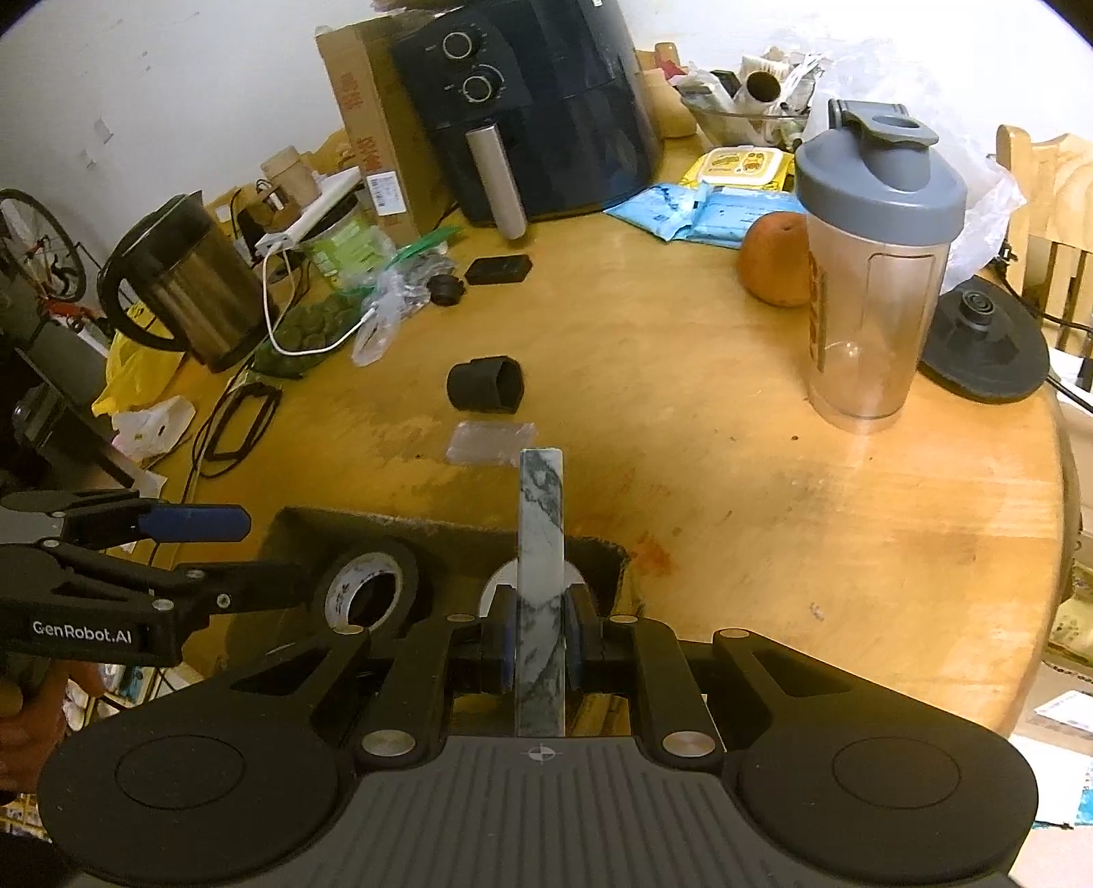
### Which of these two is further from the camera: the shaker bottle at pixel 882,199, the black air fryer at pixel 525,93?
black air fryer

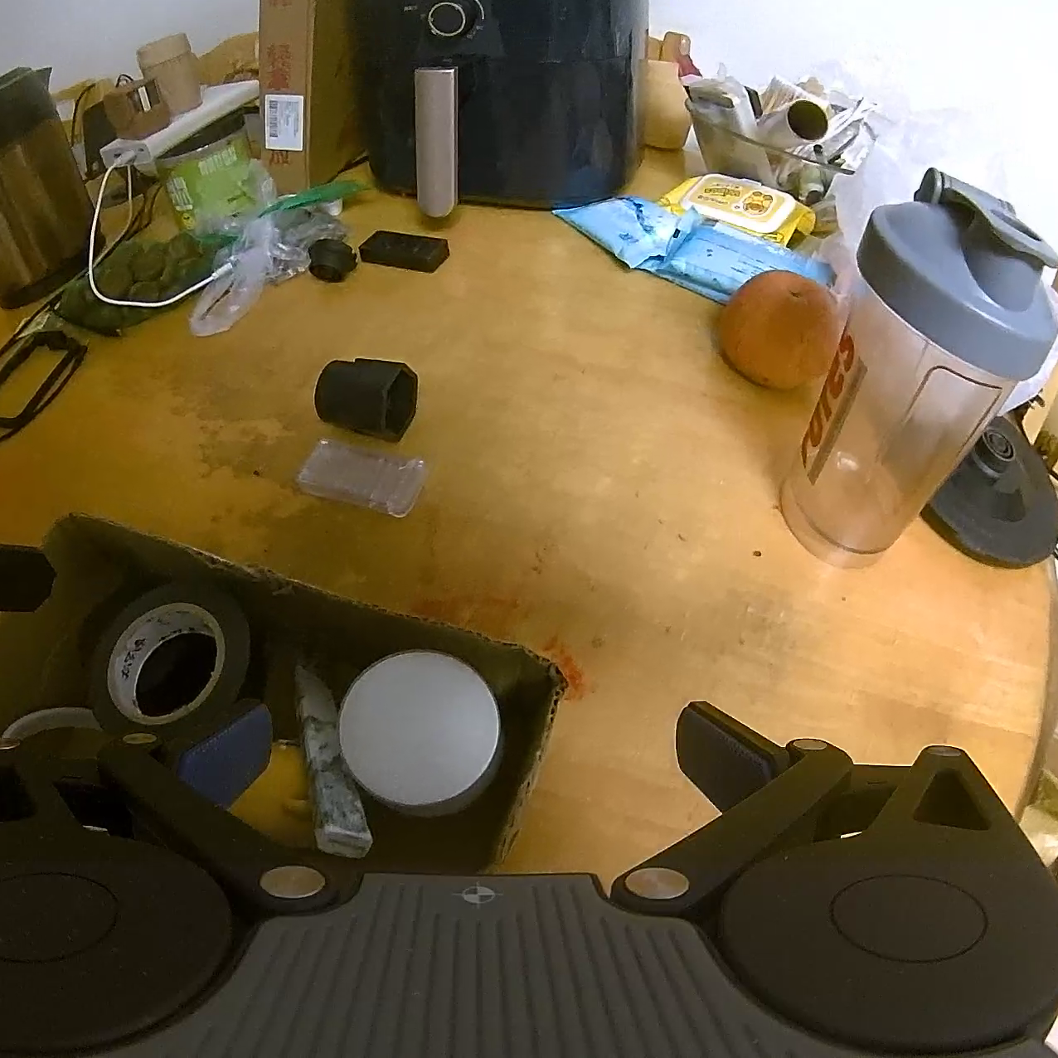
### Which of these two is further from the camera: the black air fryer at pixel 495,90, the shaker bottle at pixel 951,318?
black air fryer

